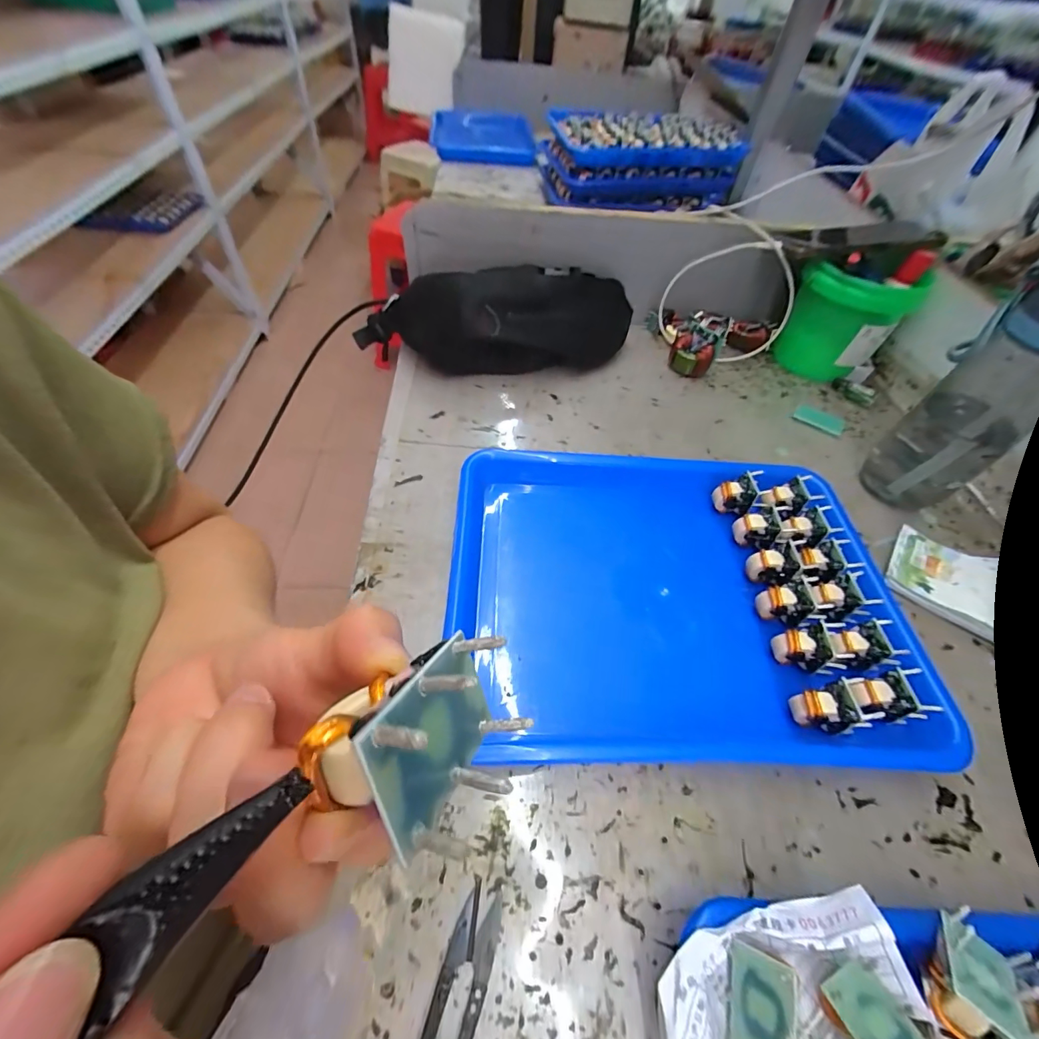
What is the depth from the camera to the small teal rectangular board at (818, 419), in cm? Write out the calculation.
Edge pixels: (795, 409), (844, 430)
Physical span across the line of sight ~ 6.0 cm
Span in the image = sqrt((844 - 795)**2 + (430 - 409)**2) = 53 px
Focal length ~ 440 px
Depth = focal length * physical span / span in the image = 440 * 6.0 / 53 = 49.8 cm
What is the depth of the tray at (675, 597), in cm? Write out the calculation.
Edge pixels: (444, 629), (919, 636)
Physical span across the line of sight ~ 36.1 cm
Span in the image = sqrt((919 - 444)**2 + (636 - 629)**2) = 475 px
Depth = focal length * physical span / span in the image = 440 * 36.1 / 475 = 33.4 cm
